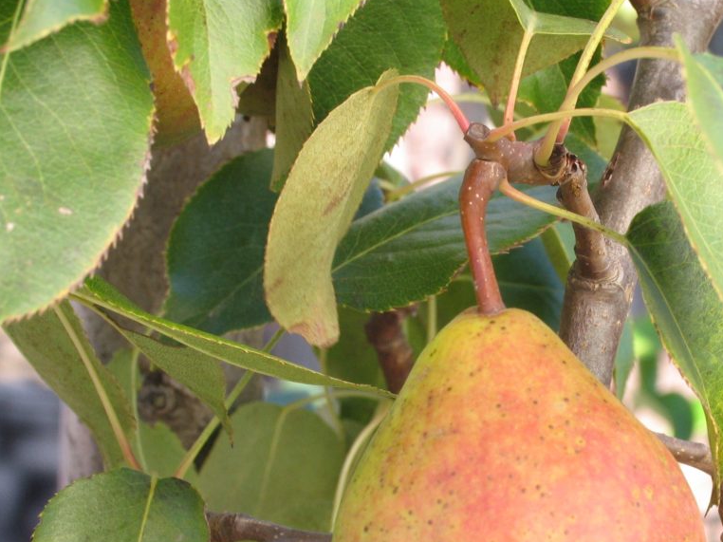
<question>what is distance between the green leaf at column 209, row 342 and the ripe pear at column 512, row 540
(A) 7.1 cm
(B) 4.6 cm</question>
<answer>A</answer>
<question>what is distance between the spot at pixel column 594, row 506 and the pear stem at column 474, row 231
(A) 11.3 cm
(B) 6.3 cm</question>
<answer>B</answer>
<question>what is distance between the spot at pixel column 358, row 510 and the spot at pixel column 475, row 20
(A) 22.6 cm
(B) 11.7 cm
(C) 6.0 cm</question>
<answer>B</answer>
